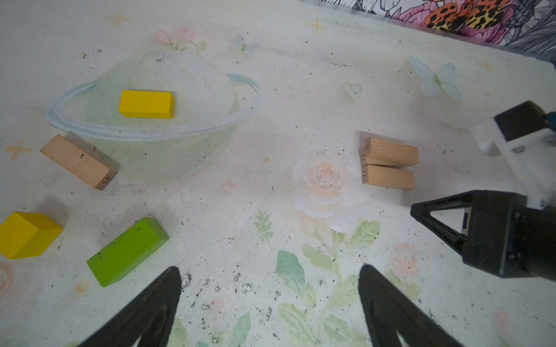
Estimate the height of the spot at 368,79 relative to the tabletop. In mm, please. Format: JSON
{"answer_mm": 0}
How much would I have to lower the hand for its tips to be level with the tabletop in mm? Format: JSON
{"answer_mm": 155}
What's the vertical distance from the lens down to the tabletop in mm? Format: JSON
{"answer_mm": 259}
